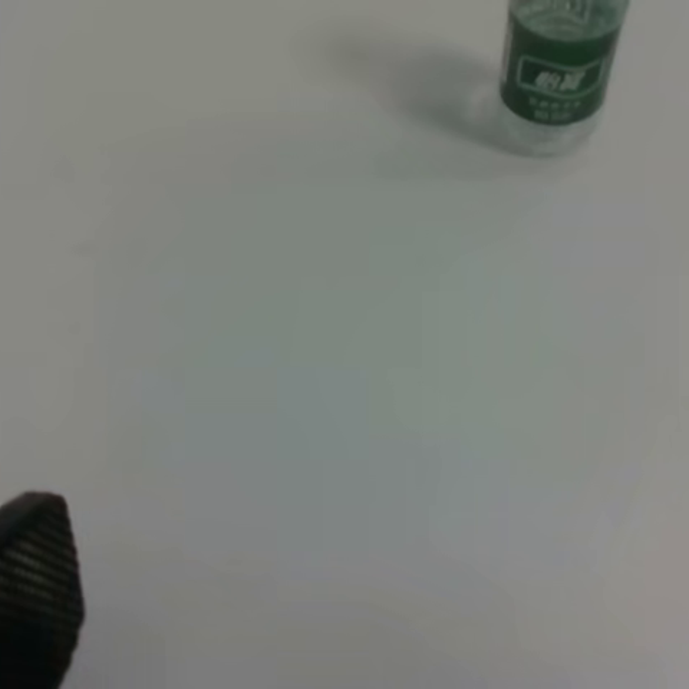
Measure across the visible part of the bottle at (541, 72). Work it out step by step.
Physical size ~ 5.2 cm
Edges: (503, 68), (607, 81)
Size in the image = sqrt((607 - 503)**2 + (81 - 68)**2) = 105 px
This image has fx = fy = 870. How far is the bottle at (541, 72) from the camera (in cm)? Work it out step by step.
Depth = focal length * physical size / size in the image = 870 * 5.2 / 105 = 43.1 cm
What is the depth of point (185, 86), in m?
0.505
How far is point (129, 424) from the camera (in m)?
0.367
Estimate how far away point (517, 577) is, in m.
0.326
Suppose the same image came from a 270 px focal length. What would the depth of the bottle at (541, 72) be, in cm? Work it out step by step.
Depth = focal length * physical size / size in the image = 270 * 5.2 / 105 = 13.4 cm
